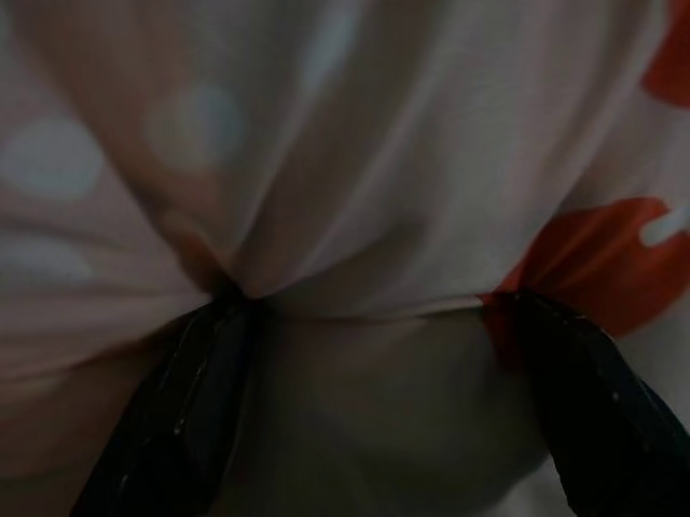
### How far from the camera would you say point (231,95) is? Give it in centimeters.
6.2 cm

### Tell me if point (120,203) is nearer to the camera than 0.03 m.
No

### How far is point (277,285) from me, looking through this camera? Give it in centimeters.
8.5 cm

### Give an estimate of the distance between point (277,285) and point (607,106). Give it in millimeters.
69 mm

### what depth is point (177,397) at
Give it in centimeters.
6.8 cm

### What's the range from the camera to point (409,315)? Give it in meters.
0.094 m

